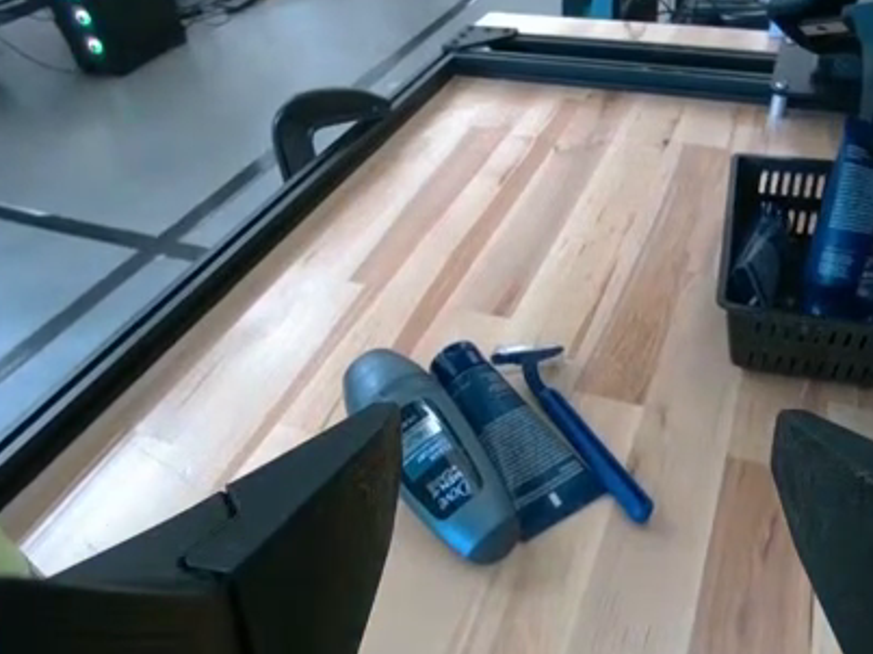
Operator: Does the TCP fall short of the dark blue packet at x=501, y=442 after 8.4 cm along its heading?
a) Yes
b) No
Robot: a)
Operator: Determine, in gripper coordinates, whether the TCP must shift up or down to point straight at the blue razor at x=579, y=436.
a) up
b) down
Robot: b)
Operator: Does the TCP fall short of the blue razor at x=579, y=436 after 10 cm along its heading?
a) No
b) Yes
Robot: b)
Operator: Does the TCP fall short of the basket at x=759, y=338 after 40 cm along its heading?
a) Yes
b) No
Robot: b)
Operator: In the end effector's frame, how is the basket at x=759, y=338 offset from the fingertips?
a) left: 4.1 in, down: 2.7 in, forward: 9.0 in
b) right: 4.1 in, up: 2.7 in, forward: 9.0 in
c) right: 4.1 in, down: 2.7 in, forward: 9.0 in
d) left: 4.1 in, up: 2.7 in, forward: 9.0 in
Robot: c)
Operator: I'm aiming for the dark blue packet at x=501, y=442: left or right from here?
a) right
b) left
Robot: b)
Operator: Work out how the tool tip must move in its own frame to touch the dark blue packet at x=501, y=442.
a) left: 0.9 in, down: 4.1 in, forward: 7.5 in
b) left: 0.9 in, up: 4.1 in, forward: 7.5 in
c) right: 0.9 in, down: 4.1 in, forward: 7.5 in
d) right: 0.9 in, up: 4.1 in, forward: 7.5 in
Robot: a)
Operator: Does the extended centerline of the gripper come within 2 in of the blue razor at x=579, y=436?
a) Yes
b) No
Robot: b)
